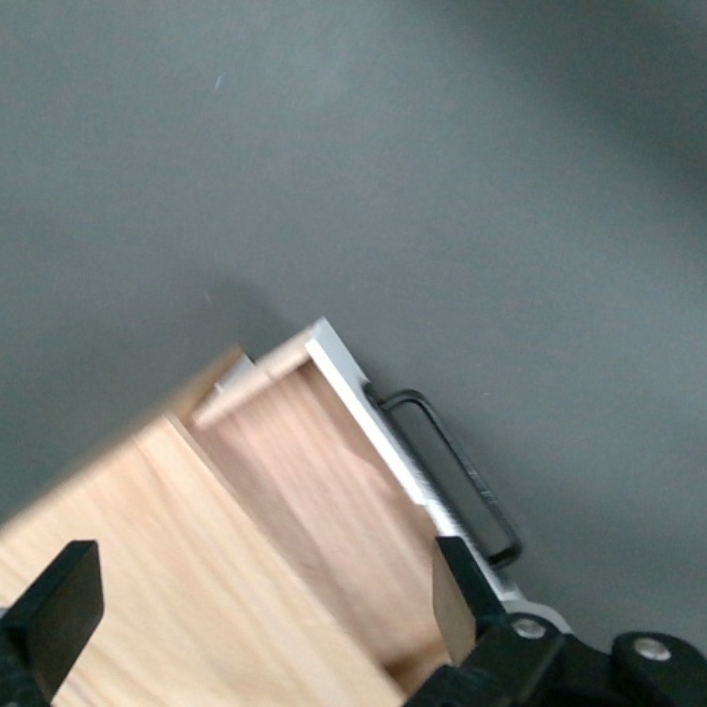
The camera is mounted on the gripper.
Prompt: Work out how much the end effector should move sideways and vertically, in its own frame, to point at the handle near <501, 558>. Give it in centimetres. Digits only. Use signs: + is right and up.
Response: [+16.4, -11.9]

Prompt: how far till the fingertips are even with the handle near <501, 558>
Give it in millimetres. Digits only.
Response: 273

